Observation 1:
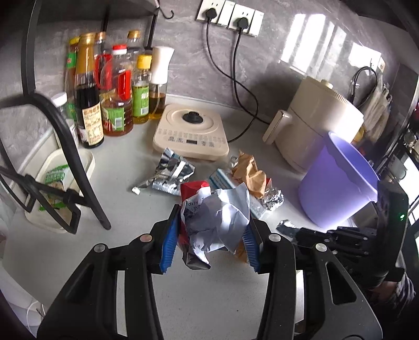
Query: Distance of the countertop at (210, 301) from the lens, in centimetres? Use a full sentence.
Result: The camera sees the countertop at (210, 301) at a depth of 16.2 cm.
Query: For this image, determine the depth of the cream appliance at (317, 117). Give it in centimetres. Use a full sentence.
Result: From the lens, the cream appliance at (317, 117) is about 32.1 cm away.
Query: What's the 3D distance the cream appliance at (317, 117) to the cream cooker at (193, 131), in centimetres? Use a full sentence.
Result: The straight-line distance between the cream appliance at (317, 117) and the cream cooker at (193, 131) is 31.7 cm.
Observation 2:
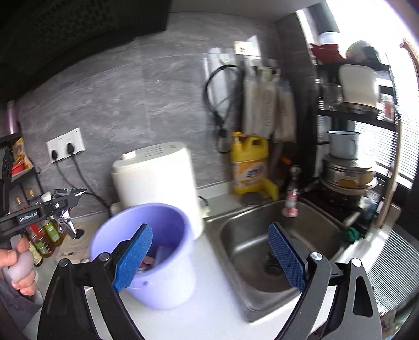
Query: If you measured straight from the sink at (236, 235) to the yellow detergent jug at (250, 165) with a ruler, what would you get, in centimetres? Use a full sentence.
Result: Measured point to point, the sink at (236, 235) and the yellow detergent jug at (250, 165) are 25.9 cm apart.
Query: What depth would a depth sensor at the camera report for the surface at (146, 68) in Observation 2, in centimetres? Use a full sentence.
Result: The range from the camera to the surface at (146, 68) in Observation 2 is 41.3 cm.
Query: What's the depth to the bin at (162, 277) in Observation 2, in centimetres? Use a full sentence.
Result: The camera is separated from the bin at (162, 277) in Observation 2 by 17.4 cm.
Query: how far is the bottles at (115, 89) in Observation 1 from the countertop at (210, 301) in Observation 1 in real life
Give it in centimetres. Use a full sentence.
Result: The bottles at (115, 89) in Observation 1 lies at a distance from the countertop at (210, 301) in Observation 1 of about 41.9 cm.
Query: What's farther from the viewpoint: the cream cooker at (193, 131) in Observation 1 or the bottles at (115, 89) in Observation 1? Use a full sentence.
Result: Comparing how far the cream cooker at (193, 131) in Observation 1 and the bottles at (115, 89) in Observation 1 are from the camera, the farther is the cream cooker.
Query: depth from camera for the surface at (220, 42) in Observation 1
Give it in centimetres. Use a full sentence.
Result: The camera depth at the surface at (220, 42) in Observation 1 is 35.3 cm.
